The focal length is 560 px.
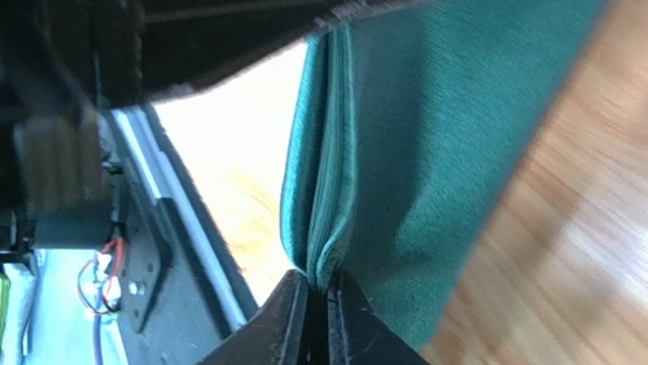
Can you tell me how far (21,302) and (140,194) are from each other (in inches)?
17.89

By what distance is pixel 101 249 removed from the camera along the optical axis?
0.40 m

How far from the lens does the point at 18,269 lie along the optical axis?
71.1cm

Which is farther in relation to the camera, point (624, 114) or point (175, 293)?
point (175, 293)

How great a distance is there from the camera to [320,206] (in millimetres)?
133

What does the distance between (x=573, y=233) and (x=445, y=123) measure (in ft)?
0.14

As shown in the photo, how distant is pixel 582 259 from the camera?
13.2 cm

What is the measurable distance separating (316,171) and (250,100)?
151 millimetres

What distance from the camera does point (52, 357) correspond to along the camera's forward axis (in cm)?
61.1

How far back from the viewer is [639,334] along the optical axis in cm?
12.0

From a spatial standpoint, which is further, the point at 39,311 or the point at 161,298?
the point at 39,311

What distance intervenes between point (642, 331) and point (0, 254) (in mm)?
367

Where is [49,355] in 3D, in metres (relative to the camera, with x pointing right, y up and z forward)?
(-0.314, -0.198, 0.620)

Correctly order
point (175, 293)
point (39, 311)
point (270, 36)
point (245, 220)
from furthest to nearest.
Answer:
point (39, 311) → point (175, 293) → point (245, 220) → point (270, 36)

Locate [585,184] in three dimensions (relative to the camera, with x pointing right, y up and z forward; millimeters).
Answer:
(62, -1, 133)

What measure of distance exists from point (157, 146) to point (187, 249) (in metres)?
0.09

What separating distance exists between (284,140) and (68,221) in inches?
8.23

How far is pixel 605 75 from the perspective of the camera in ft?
0.43

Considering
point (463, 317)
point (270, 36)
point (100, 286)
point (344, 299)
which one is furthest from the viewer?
point (100, 286)

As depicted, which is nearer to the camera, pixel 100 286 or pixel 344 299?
pixel 344 299

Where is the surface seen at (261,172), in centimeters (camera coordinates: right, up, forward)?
(-3.0, 0.4, 26.3)

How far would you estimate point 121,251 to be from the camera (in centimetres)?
39.7

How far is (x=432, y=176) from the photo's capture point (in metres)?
0.15
